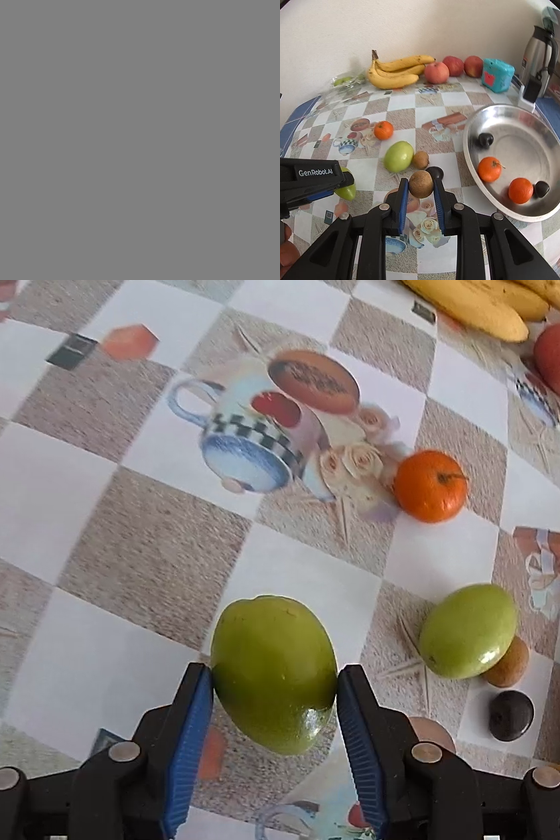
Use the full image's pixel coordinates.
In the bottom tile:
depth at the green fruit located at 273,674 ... 4 in
